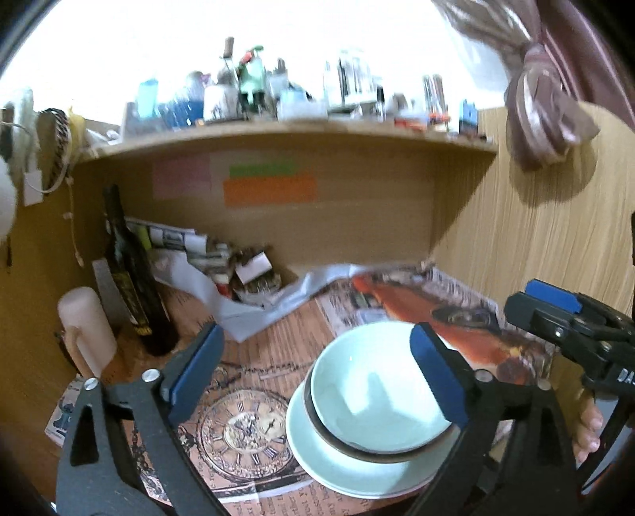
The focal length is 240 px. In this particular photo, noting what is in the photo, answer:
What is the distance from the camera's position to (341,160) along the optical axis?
1.689 ft

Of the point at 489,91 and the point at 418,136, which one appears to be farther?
the point at 489,91

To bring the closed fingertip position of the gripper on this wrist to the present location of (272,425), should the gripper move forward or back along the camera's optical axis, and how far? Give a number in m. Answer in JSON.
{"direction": "forward", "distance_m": 0.097}

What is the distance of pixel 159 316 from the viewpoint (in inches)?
12.93

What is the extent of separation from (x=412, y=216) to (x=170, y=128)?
572mm

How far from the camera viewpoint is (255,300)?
472 millimetres

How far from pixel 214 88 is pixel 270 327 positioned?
40.7cm

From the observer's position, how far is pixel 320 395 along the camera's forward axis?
194mm

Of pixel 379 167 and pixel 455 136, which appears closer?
pixel 455 136

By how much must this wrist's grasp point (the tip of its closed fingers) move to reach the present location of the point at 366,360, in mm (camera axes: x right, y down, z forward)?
(54, 81, 116)

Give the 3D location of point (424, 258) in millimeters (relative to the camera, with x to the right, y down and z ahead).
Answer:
(303, 8, 642)

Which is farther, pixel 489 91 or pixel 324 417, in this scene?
pixel 489 91

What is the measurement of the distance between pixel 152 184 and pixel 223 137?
0.29 metres

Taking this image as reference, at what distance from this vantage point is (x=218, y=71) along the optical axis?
0.27 m

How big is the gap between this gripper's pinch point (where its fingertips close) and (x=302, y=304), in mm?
374

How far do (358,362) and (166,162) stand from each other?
527mm

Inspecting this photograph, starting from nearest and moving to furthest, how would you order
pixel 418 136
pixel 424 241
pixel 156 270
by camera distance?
pixel 418 136 → pixel 156 270 → pixel 424 241

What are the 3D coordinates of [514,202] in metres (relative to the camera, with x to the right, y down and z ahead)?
(0.355, -0.096, 0.327)

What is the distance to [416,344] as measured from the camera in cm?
10.4

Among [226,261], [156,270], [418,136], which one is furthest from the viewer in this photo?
[226,261]

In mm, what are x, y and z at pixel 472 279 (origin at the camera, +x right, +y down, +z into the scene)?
(345, 54, 460)

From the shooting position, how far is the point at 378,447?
143 millimetres

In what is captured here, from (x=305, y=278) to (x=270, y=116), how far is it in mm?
347

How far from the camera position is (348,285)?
0.58m

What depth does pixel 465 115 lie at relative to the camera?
1.185 feet

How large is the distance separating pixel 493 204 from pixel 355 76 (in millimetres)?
387

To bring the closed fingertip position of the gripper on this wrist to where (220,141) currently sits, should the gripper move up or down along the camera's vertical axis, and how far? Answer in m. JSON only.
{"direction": "up", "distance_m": 0.207}
